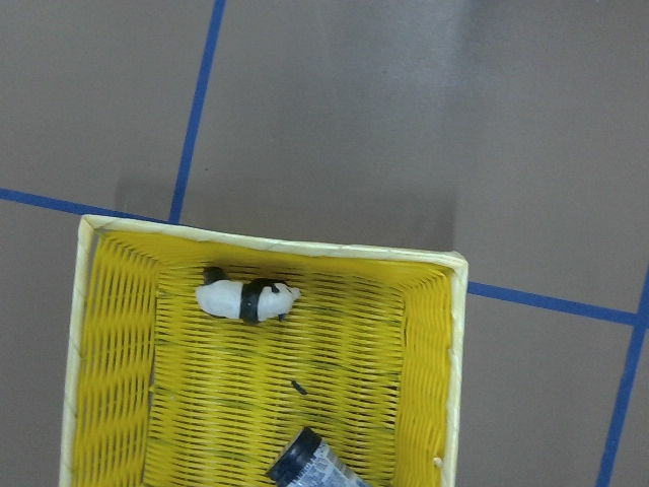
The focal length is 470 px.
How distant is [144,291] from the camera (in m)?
0.41

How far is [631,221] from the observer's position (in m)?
0.38

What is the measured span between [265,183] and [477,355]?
235mm

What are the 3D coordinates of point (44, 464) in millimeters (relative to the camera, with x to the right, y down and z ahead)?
(-263, 208, 436)

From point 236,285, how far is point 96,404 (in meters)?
0.15

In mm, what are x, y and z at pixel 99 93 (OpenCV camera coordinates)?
(-207, -136, 430)

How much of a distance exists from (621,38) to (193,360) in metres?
0.45

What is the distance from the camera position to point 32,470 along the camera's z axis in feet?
1.44

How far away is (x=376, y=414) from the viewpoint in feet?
1.29

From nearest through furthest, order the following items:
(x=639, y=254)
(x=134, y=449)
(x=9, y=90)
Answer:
(x=639, y=254) → (x=134, y=449) → (x=9, y=90)

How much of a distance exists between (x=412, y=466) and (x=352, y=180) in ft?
0.77

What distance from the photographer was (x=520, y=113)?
15.37 inches

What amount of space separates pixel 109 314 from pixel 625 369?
1.396 feet

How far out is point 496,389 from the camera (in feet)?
1.29

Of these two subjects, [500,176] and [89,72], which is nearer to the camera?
[500,176]

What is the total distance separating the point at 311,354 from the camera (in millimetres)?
402

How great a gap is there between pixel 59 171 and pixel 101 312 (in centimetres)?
15.1

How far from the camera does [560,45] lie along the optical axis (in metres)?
0.39

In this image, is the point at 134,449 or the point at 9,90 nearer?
the point at 134,449

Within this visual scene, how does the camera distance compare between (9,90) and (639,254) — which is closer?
(639,254)

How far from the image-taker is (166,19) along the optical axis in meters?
0.42

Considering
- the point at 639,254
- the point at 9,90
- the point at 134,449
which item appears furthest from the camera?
the point at 9,90

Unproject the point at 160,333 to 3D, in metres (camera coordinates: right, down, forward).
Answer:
(-0.147, 0.082, 0.421)
